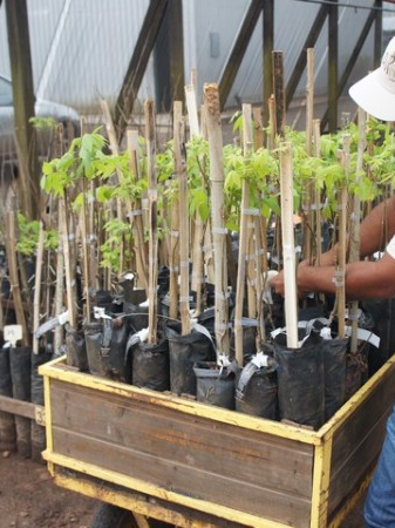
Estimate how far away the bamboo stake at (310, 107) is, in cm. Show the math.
Endpoints: (310, 47), (309, 152)
True size ≈ 36.1 cm
Apparent size = √((310 − 309)² + (152 − 47)²) = 105 px
Focal length ≈ 730 px
Depth = focal length × true size ÷ apparent size = 730 × 36.1 ÷ 105 = 251.0 cm
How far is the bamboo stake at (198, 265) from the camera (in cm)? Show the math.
Endpoints: (198, 214), (194, 317)
True size ≈ 35.2 cm
Apparent size = √((198 − 194)² + (317 − 214)²) = 103 px
Depth = focal length × true size ÷ apparent size = 730 × 35.2 ÷ 103 = 249.5 cm
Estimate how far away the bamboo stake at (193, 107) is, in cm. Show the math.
Endpoints: (189, 84), (195, 137)
True size ≈ 19.0 cm
Apparent size = √((195 − 189)² + (137 − 84)²) = 53 px
Depth = focal length × true size ÷ apparent size = 730 × 19.0 ÷ 53 = 261.7 cm
